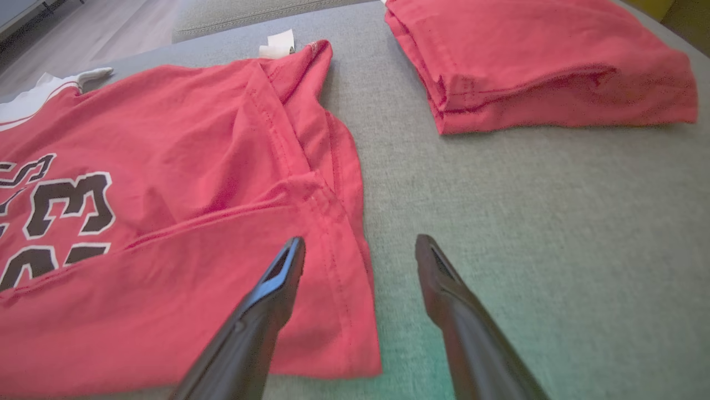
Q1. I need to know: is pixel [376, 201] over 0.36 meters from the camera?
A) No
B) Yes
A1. A

